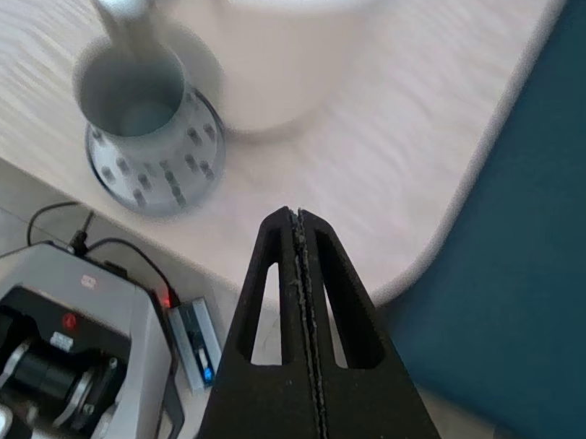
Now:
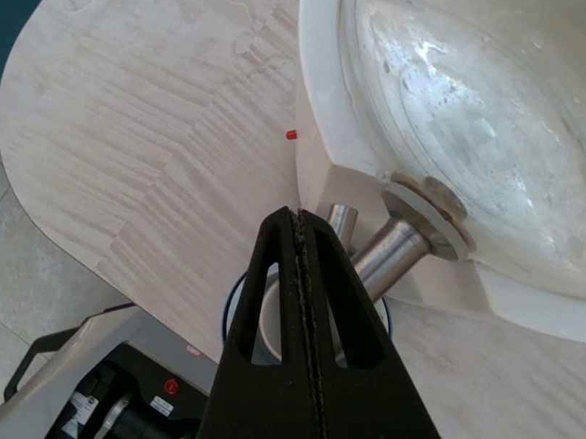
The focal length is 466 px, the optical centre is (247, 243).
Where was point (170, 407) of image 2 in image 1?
[70, 341]
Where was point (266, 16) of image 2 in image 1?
out of view
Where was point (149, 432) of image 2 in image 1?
[52, 372]
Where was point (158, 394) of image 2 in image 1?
[57, 330]
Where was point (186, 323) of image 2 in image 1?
[50, 172]
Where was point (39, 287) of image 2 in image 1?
out of view
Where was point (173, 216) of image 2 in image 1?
[31, 85]
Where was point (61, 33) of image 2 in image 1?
out of view
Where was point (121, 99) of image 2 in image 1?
out of view
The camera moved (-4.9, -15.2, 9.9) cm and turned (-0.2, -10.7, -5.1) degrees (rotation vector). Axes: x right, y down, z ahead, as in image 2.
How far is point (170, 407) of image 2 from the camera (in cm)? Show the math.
Match in image 1: (70, 341)
Lens distortion: small
Without the rotation = (70, 341) rotated by (0.2, 10.7, 5.1) degrees = (157, 323)
Disparity in y = 323 - 407 = -84 px
Pixels from centre = 323 - 243 = 80 px
Depth = (focal length * move down - pixels from centre * move ahead) / disparity = (466 * (-15.2) - 80 * 9.9) / (-84) = (-7083.2 - 792) / (-84) = -7875.2 / (-84) = 93.8 cm
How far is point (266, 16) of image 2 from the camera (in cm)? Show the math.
Match in image 1: out of view, so can't triangulate
Estimated depth ~ 39.7 cm
